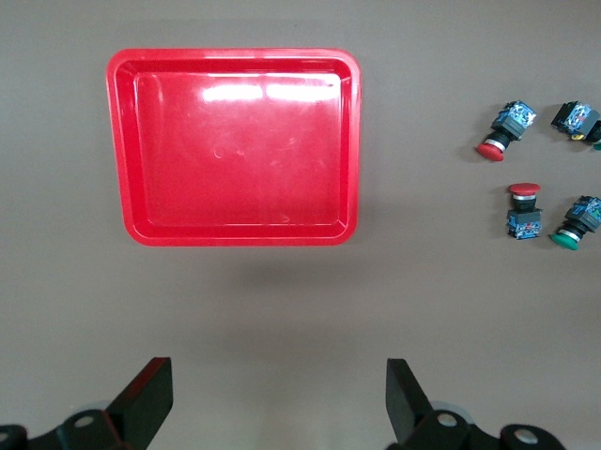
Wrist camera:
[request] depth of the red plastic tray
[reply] 0.518 m.
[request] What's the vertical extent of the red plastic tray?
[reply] 0.028 m.
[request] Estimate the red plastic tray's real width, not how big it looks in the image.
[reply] 0.330 m.
